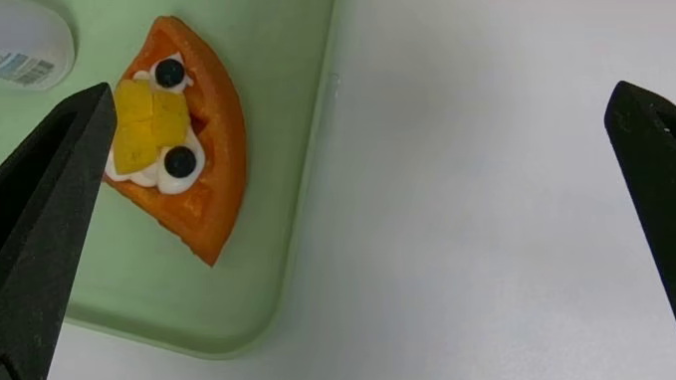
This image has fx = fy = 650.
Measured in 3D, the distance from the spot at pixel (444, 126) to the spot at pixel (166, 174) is 12.7 centimetres.
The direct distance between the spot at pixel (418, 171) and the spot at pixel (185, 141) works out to 10.6 centimetres.
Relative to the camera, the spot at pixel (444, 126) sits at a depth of 29.9 centimetres.
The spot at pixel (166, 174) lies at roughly 26.8 centimetres from the camera.
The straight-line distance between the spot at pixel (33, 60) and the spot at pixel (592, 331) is 28.2 centimetres.
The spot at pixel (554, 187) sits 29.0 centimetres from the camera.
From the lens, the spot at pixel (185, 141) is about 26.8 centimetres away.
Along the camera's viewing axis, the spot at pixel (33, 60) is 29.9 centimetres out.
